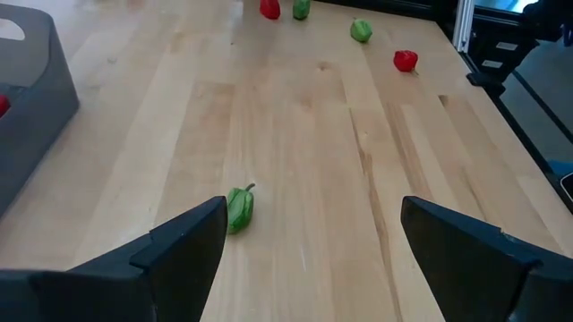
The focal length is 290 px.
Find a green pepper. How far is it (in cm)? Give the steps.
Location: (239, 199)
Endpoints: (238, 231), (241, 189)
Size in pixels = √((241 - 238)² + (231 - 189)²) = 42 px
Actual size ≈ 3.3 cm
Distance from the camera = focal length × actual size / size in pixels = 290 × 3.3 / 42 = 22.8 cm
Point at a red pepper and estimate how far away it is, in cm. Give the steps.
Location: (405, 56)
Endpoints: (394, 58), (415, 63)
Size in pixels = √((415 - 394)² + (63 - 58)²) = 22 px
Actual size ≈ 3.2 cm
Distance from the camera = focal length × actual size / size in pixels = 290 × 3.2 / 22 = 42.2 cm
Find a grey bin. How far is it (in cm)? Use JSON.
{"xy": [37, 84], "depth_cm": 22.4}
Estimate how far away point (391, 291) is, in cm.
22.5
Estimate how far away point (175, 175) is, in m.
0.26
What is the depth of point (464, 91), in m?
0.43
